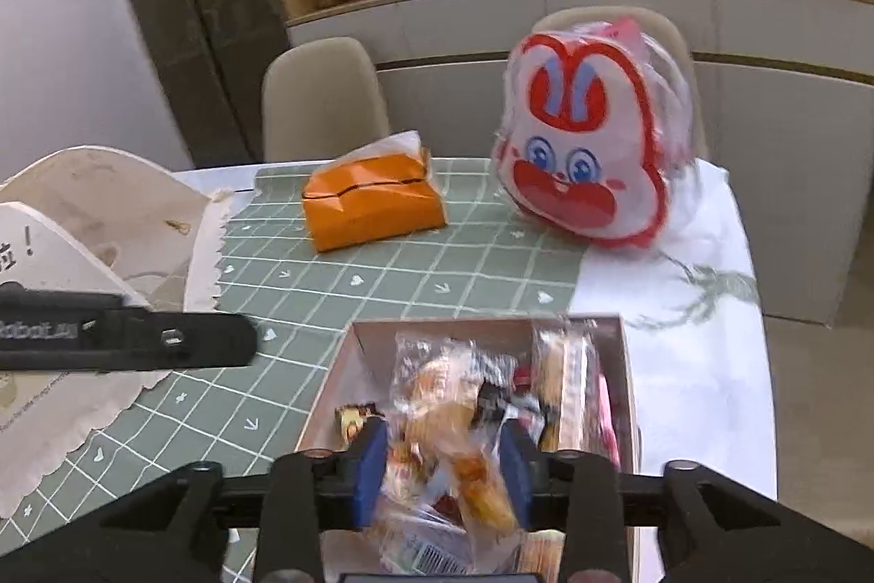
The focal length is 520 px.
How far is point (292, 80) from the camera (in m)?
1.38
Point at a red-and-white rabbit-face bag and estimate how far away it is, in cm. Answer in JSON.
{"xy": [588, 161], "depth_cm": 44.4}
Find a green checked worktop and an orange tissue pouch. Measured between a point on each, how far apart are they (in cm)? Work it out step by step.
Green checked worktop: pixel (421, 269), depth ≈ 53.4 cm
Orange tissue pouch: pixel (372, 203), depth ≈ 56.4 cm
Gap across the image ≈ 9.4 cm
Depth gap = 56.4 − 53.4 = 3.0 cm
Straight-line distance = √(gap across the image² + depth gap²) = √(9.4² + 3.0²) = 9.9 cm
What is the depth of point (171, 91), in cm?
187.7
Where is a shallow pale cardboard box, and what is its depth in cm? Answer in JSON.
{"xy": [337, 381], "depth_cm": 36.0}
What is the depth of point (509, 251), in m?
0.52
